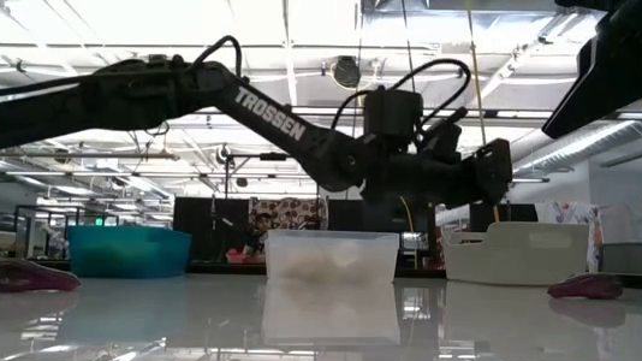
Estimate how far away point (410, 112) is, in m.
0.499
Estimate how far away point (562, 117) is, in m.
0.315
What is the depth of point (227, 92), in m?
0.452
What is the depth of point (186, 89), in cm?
42.8
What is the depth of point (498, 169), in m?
0.451
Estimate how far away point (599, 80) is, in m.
0.294
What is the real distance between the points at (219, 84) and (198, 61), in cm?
3.4
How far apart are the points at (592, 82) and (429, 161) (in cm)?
21.6
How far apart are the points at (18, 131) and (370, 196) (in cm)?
39.4
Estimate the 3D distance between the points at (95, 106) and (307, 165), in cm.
24.1
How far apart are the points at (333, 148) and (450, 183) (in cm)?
16.6
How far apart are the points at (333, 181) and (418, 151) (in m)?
0.162
